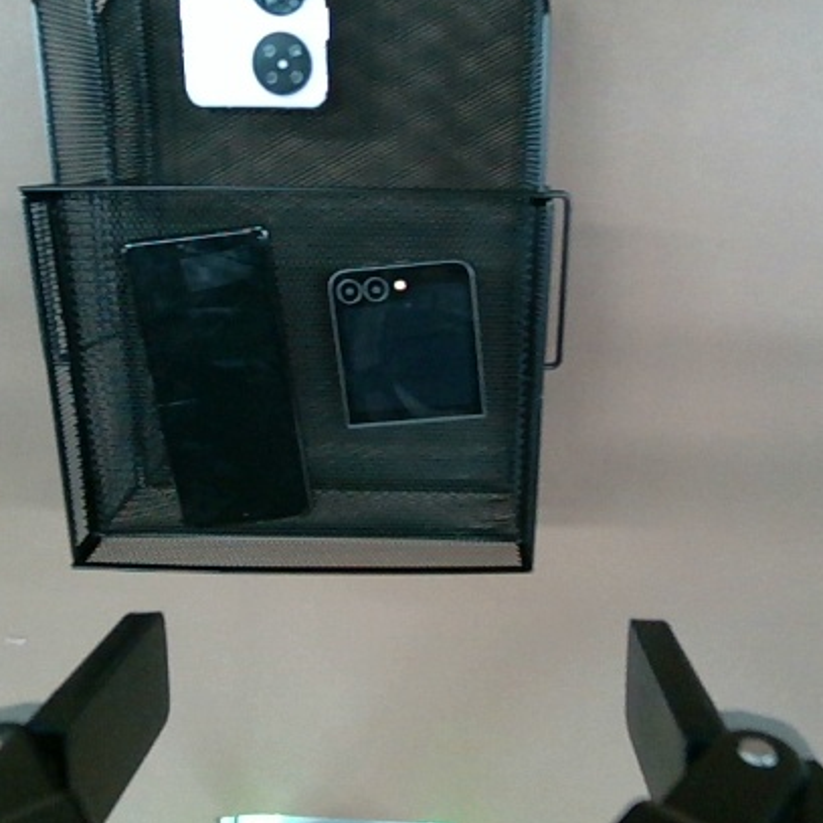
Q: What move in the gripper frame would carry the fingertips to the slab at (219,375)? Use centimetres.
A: left 10.7, then up 2.1, then forward 23.8
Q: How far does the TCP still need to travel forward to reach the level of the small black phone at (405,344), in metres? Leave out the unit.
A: 0.233
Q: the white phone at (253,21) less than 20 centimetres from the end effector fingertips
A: no
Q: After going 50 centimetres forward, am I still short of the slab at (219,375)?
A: no
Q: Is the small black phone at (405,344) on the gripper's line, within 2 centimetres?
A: no
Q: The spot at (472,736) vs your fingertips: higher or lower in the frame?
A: lower
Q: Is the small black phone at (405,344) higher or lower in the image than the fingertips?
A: higher
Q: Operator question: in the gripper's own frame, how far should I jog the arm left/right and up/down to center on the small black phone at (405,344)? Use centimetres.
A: left 1.2, then up 3.7
